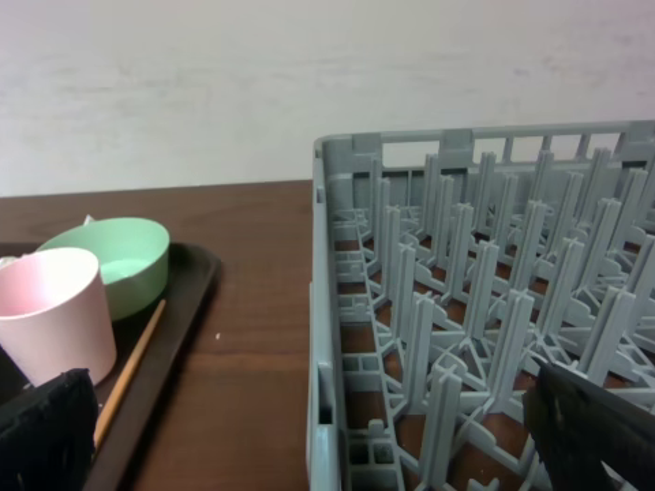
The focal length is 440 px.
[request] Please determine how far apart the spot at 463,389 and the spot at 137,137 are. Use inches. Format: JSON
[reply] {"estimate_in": 20.0}
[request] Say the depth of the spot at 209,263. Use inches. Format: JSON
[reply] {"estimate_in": 16.8}
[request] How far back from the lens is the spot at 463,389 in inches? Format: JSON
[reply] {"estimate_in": 11.5}
